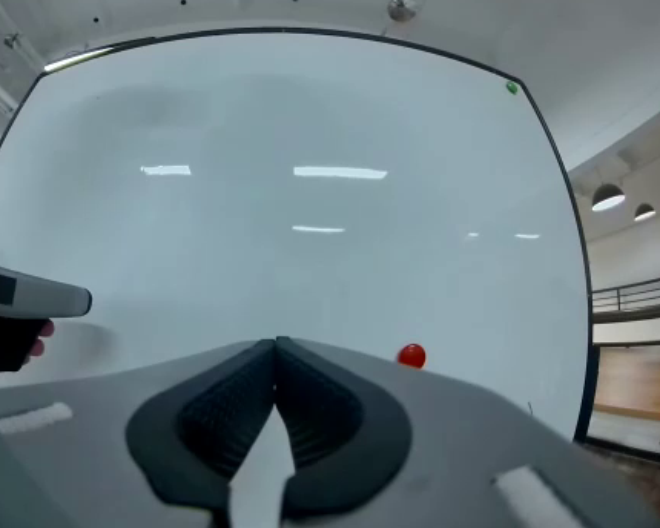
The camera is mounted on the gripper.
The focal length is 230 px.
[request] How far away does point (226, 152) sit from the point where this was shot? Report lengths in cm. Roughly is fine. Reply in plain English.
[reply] From where the picture was taken, point (226, 152) is about 23 centimeters away.
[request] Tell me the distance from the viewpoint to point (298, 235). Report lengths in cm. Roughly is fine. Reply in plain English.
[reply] The camera sees point (298, 235) at a depth of 24 centimeters.
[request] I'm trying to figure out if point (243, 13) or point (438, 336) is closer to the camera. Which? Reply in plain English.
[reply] Of the two, point (243, 13) and point (438, 336), the one nearest the camera is point (438, 336).
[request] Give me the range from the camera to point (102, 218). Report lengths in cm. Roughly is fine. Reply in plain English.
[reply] The scene depth at point (102, 218) is 19 centimeters.
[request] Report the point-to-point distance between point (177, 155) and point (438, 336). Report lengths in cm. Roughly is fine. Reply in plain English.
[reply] From point (177, 155) to point (438, 336) it is 37 centimeters.
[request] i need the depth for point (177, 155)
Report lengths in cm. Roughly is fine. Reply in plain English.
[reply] In camera coordinates, point (177, 155) has a depth of 22 centimeters.
